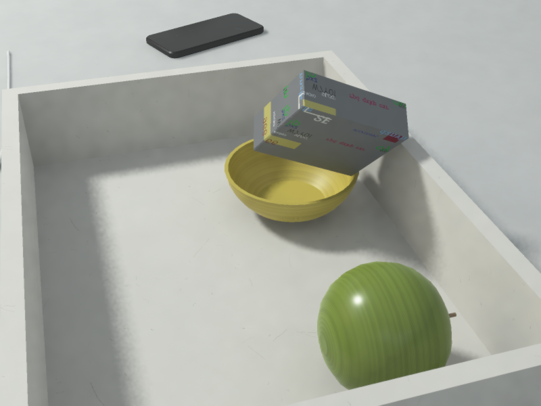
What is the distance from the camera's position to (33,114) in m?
0.61

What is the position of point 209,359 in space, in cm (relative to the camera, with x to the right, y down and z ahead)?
(-3.9, 10.0, 45.4)

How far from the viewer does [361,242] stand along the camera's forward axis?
554 mm

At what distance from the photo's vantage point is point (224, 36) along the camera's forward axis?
882 mm

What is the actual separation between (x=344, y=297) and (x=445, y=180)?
14.3 cm

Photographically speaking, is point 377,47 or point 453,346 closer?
point 453,346

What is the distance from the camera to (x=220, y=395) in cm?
43.1

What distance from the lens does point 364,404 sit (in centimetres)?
33.6

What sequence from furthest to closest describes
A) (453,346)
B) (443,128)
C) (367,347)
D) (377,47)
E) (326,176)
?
(377,47) → (443,128) → (326,176) → (453,346) → (367,347)

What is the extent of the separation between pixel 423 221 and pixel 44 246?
28.8 cm

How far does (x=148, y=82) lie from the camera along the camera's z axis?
0.63m

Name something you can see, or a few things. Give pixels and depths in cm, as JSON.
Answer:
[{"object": "bowl", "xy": [285, 185], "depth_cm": 61.1}, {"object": "phone", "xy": [203, 35], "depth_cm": 88.4}, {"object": "box", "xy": [329, 124], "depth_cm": 49.6}]

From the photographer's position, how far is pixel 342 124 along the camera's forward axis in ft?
1.62

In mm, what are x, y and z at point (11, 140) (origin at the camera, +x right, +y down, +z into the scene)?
(-195, -47, 537)

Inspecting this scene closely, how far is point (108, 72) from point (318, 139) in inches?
15.19

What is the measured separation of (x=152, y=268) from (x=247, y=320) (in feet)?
0.29

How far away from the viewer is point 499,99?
2.501 ft

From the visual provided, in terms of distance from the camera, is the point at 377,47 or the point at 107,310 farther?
the point at 377,47
